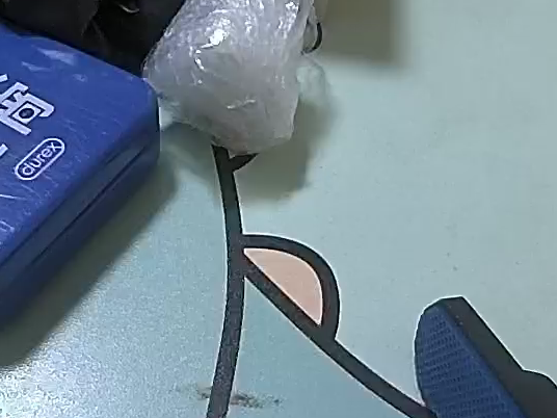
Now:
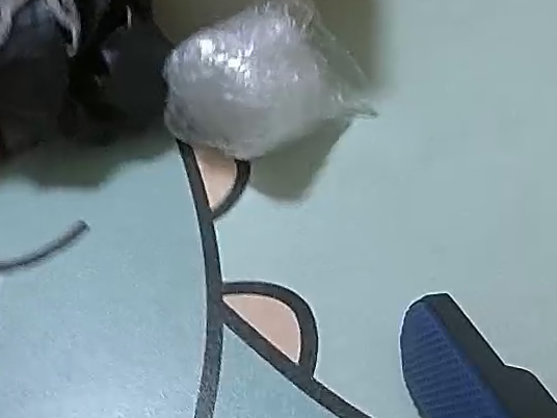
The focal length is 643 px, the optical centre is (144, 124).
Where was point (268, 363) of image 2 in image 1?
[290, 321]
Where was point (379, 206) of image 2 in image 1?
[397, 175]
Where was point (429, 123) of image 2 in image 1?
[444, 101]
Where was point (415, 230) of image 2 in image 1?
[431, 202]
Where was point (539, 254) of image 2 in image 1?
[547, 240]
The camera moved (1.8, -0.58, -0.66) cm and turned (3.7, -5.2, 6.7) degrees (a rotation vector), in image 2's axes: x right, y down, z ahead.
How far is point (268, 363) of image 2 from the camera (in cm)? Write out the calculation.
Match in image 1: (290, 321)
Lens distortion: too large to triangulate
Estimated depth ~ 11.6 cm
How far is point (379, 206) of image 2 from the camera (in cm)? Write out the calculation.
Match in image 1: (397, 175)
Lens distortion: too large to triangulate
Estimated depth ~ 14.0 cm
